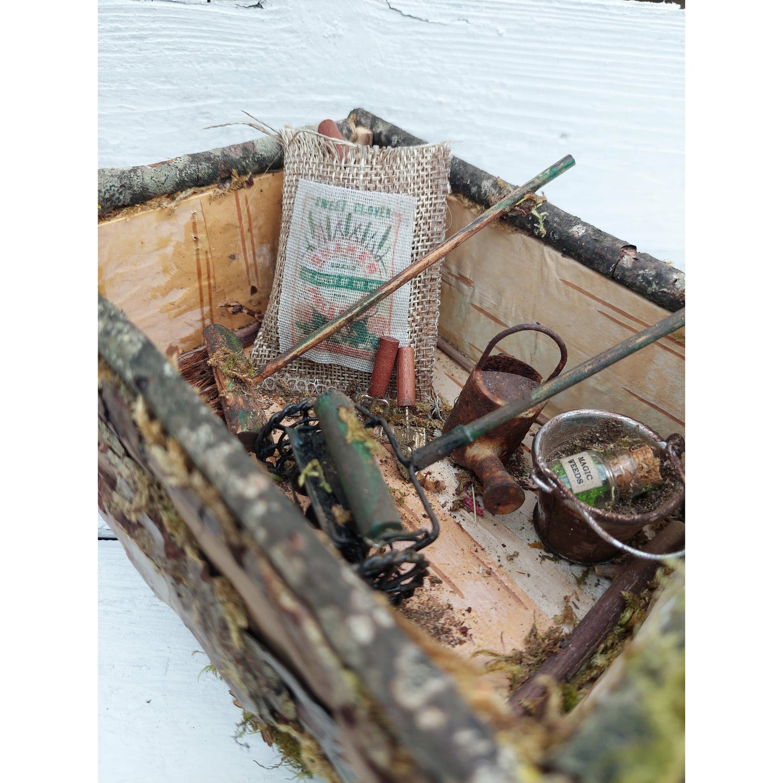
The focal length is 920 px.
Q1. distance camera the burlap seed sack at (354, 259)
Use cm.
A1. 23.5 cm

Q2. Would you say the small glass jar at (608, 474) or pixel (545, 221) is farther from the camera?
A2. pixel (545, 221)

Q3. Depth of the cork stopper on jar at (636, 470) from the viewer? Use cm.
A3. 19.6 cm

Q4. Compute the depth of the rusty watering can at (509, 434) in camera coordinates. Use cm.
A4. 21.1 cm

